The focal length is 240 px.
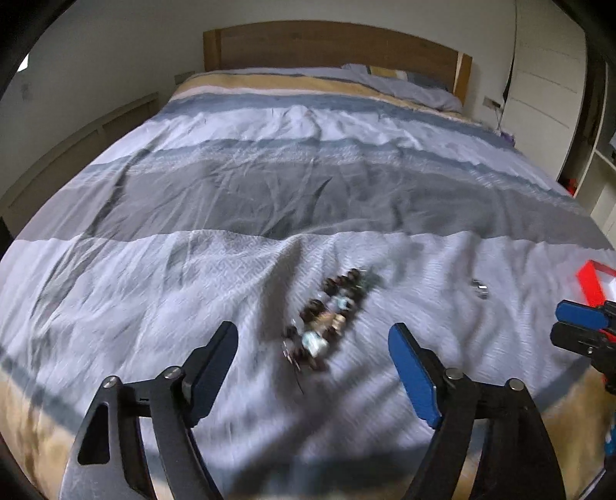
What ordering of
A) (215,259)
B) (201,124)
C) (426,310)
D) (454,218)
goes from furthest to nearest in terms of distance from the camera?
1. (201,124)
2. (454,218)
3. (215,259)
4. (426,310)

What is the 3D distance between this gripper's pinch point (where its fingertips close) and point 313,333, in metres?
0.017

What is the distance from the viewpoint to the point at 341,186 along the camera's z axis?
10.68 inches

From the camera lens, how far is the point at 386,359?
13.6cm

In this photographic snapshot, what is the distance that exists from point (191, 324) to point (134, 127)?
1757mm

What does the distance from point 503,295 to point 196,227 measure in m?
0.301

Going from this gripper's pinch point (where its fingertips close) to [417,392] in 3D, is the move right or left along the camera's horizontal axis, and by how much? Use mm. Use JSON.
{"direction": "right", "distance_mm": 40}

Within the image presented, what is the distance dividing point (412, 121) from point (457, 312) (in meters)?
0.707

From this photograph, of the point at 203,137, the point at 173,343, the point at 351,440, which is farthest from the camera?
the point at 203,137

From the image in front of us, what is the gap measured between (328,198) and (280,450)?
232 mm

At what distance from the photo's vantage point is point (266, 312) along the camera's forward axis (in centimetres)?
15.1

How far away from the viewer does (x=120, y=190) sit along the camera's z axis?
0.258m

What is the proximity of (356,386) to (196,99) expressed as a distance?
110.7 centimetres

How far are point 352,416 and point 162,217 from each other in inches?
9.90

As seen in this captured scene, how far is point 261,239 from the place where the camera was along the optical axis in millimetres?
202

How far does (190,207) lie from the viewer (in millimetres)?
225

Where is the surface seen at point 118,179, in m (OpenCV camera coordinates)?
(-0.326, -0.139, 0.278)

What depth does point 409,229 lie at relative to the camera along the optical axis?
0.734 feet

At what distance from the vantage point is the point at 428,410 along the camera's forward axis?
0.204 ft

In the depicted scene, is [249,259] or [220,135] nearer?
[249,259]

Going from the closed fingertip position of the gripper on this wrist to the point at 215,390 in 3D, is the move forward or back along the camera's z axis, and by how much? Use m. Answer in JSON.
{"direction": "back", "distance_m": 0.053}

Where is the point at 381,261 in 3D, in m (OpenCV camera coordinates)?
(0.056, -0.001, 0.191)

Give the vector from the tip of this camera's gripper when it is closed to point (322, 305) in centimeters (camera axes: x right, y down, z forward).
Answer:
(0.6, -0.5, 2.9)

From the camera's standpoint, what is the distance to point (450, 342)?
0.142m

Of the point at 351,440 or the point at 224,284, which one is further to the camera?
the point at 224,284

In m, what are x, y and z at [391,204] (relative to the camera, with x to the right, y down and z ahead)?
(0.087, -0.064, 0.250)

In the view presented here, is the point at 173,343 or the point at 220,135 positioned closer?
the point at 173,343
